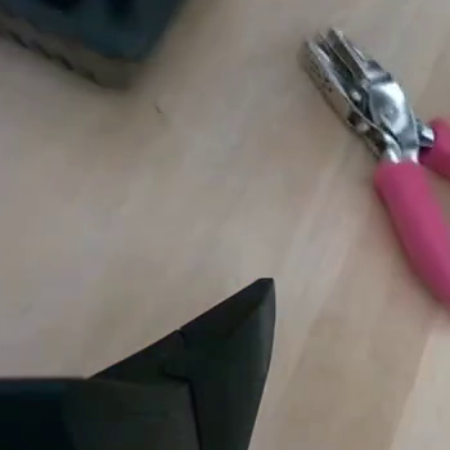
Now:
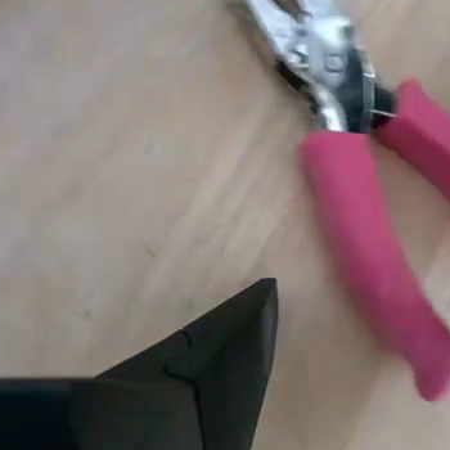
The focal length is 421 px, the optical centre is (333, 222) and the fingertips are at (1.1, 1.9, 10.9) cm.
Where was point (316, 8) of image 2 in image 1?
[372, 75]
